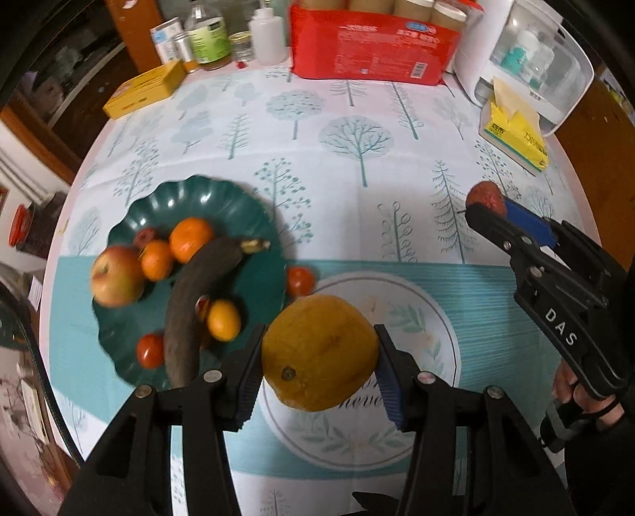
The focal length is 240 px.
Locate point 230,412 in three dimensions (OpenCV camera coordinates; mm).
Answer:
(-28, 46, 66)

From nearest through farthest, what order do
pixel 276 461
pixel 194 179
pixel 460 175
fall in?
pixel 276 461 < pixel 194 179 < pixel 460 175

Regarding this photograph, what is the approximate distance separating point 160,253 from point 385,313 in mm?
224

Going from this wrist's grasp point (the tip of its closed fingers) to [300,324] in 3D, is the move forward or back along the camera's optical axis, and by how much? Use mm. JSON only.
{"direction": "back", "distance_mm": 40}

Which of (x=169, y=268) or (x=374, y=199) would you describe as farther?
(x=374, y=199)

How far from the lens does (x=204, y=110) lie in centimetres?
30.7

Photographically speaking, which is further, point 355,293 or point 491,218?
point 355,293

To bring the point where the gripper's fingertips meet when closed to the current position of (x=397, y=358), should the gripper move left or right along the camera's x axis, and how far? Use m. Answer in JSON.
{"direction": "right", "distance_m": 0.034}

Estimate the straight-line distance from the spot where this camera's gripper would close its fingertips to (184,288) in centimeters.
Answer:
11.6

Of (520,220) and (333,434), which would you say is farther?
(333,434)

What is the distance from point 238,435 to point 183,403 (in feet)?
0.594

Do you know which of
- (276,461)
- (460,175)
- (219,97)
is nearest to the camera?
(276,461)

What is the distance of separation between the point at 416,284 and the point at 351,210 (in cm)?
10.3

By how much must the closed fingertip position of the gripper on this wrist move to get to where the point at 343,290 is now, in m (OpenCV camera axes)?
(0.027, -0.015, 0.101)

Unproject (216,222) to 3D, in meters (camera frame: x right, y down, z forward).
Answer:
(-0.107, -0.050, 0.243)

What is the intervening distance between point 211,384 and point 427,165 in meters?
0.323

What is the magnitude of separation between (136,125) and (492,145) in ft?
2.135

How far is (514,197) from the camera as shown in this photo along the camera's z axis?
0.266 meters

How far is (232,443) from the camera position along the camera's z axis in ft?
0.620

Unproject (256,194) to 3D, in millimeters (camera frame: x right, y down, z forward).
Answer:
(-67, -84, 259)

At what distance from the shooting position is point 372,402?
0.203 metres

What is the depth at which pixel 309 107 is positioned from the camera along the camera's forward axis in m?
0.301

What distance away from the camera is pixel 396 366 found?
0.282 ft

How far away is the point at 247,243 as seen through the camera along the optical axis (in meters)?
0.215

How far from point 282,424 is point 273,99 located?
427 millimetres

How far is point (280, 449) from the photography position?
0.620 ft

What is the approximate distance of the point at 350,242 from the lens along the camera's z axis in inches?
9.62
